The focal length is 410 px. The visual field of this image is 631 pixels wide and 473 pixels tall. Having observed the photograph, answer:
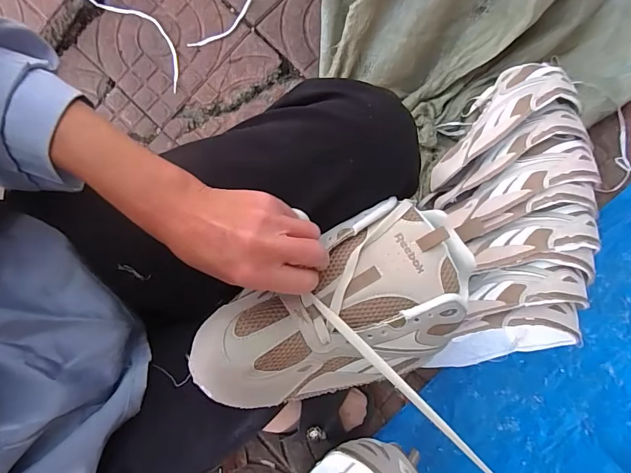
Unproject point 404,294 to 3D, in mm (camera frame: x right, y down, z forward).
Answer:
(68, 45, 312)

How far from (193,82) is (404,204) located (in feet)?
1.939

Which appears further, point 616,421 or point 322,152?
point 616,421

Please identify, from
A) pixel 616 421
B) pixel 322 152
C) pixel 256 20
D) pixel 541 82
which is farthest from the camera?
pixel 256 20

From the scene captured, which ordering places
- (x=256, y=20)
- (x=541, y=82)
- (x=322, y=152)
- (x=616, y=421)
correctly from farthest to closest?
1. (x=256, y=20)
2. (x=616, y=421)
3. (x=541, y=82)
4. (x=322, y=152)

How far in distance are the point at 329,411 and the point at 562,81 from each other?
0.575 m

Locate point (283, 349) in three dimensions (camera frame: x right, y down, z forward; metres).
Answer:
(-0.024, 0.084, 0.303)

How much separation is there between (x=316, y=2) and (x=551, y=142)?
0.487 meters

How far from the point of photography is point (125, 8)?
2.554 ft

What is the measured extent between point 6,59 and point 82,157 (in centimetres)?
7.6

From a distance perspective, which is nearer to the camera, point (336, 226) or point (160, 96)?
point (336, 226)

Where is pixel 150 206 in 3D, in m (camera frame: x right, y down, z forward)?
(-0.111, -0.020, 0.273)

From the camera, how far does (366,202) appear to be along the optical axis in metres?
0.331

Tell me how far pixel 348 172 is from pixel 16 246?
0.904ft

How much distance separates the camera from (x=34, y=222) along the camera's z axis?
0.345 m

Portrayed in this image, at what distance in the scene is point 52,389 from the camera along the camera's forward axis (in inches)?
10.98

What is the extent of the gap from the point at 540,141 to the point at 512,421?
0.426 meters

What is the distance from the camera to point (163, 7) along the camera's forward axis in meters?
0.774

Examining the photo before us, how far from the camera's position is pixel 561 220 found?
544mm

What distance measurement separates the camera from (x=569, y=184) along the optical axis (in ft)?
1.776

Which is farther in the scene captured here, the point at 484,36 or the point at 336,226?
the point at 484,36

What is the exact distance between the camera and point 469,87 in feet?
2.249

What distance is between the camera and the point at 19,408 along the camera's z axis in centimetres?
26.9
